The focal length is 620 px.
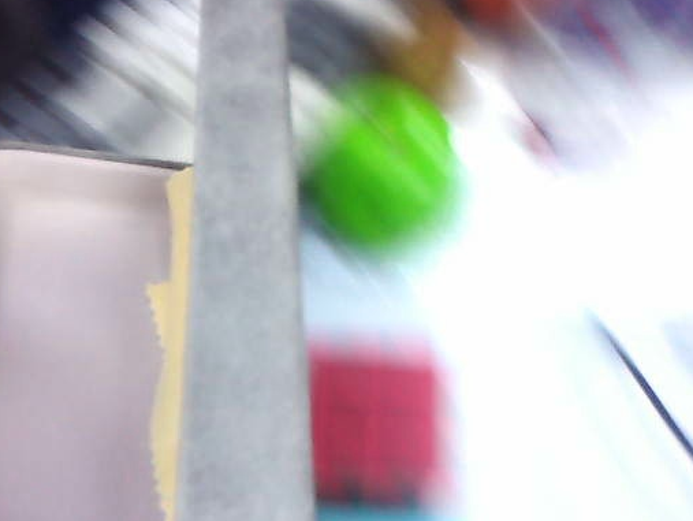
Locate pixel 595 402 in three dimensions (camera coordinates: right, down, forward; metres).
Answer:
(0.114, 0.065, 0.282)

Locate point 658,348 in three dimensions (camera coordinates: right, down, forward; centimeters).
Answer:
(14.9, 4.2, 29.6)

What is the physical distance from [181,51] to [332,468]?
0.250m

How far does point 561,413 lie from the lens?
27.9 cm

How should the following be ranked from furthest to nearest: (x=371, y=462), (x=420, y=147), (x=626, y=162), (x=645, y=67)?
(x=645, y=67), (x=626, y=162), (x=420, y=147), (x=371, y=462)

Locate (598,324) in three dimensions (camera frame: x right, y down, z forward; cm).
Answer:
(12.3, 3.1, 30.3)

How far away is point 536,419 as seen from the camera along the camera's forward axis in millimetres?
278

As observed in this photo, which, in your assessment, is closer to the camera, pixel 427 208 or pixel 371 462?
pixel 371 462

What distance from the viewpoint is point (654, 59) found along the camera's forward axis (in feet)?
1.316

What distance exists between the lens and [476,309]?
309 millimetres

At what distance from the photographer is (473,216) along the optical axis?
0.339 metres

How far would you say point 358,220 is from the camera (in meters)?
0.285

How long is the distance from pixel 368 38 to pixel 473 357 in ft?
0.644

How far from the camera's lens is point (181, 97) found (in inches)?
13.24

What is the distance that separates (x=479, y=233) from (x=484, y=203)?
0.067 ft

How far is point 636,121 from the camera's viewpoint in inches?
14.64

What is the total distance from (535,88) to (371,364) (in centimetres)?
23.7

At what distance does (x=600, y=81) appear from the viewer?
0.390 metres

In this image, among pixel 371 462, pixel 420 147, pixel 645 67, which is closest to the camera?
pixel 371 462

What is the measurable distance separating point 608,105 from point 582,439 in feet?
0.686

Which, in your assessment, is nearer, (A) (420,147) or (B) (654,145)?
(A) (420,147)

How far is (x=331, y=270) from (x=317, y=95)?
3.95 inches

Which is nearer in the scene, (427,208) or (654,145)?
(427,208)
